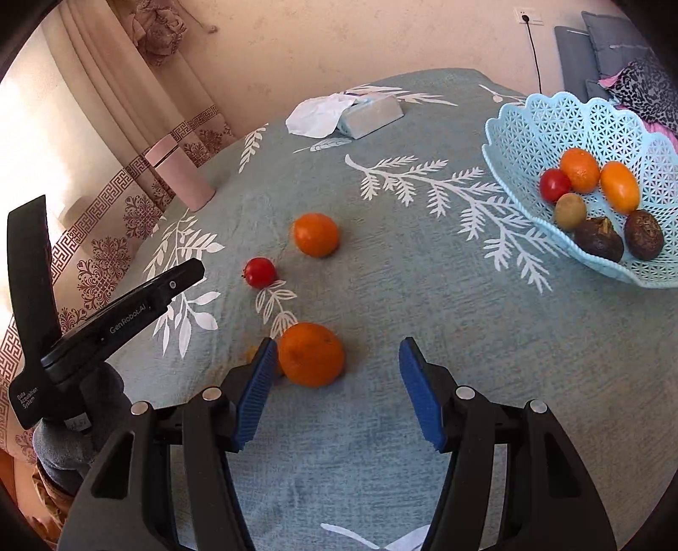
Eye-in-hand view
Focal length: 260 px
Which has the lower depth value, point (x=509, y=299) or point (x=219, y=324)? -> point (x=509, y=299)
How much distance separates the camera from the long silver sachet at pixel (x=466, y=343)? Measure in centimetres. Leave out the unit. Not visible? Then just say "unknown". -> unknown
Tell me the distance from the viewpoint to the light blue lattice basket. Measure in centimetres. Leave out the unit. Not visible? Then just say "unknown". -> 16.3
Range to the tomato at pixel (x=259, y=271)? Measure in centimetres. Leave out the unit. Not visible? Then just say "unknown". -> 21.5
